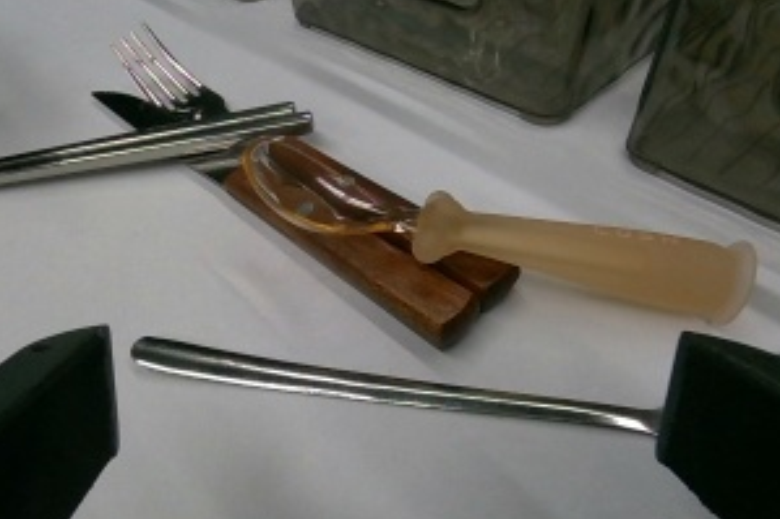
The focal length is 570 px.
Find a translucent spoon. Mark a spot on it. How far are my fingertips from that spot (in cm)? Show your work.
Where the fingertips would meet: at (372, 336), depth ≈ 11.2 cm
Translucent spoon: at (671, 272), depth ≈ 13.4 cm
Forward = object depth − fingertip depth = 13.4 − 11.2 = 2.2 cm
Right of the fingertips ≈ 7.3 cm
Down from the fingertips ≈ -1.4 cm
Total distance = √(forward² + right² + down²) = √(2.2² + 7.3² + (-1.4)²) = 7.8 cm
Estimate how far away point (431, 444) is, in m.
0.131
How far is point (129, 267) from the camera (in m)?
0.181
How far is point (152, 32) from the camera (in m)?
0.288
